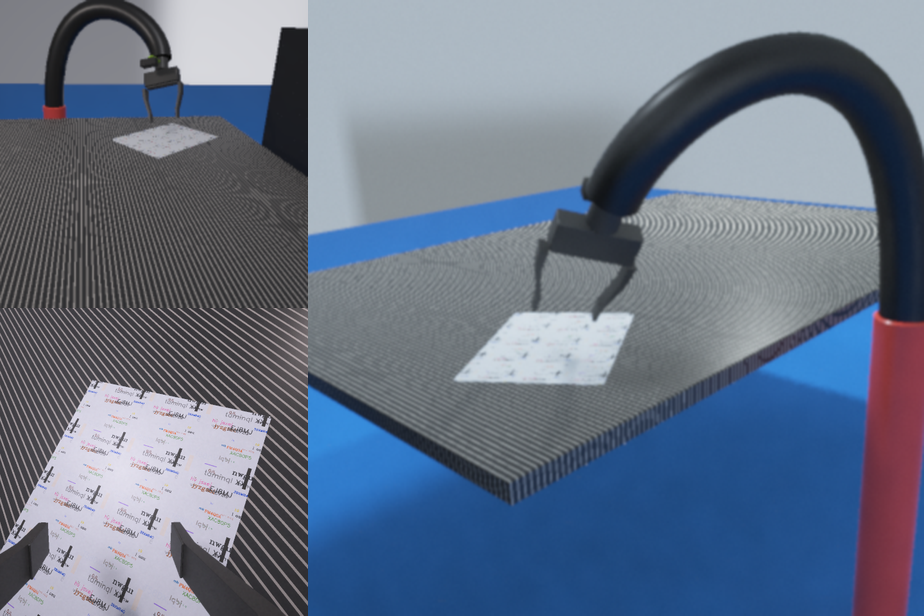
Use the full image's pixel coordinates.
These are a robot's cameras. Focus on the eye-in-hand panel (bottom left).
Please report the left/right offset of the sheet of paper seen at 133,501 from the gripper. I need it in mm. 19 millimeters to the right
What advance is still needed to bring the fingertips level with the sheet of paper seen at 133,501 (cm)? 6.2 centimeters
